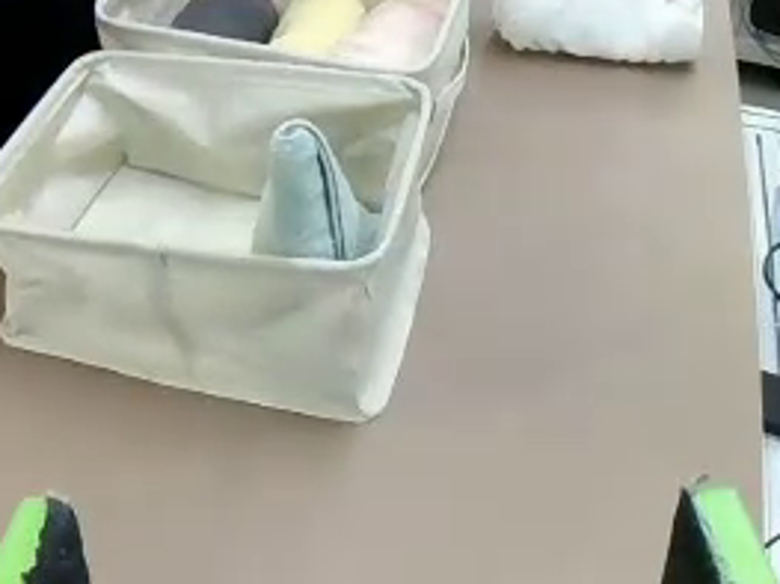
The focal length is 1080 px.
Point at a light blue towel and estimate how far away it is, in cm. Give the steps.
Pixel: (312, 217)
Opposite edges: (312, 260), (332, 152)
Apparent span = sqrt((332 - 312)^2 + (260 - 152)^2) = 110 px
Actual span ≈ 6.6 cm
Depth = focal length * actual span / apparent span = 1080 * 6.6 / 110 = 64.8 cm
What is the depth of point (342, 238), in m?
0.649
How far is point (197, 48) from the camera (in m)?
0.808
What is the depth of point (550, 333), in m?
0.769
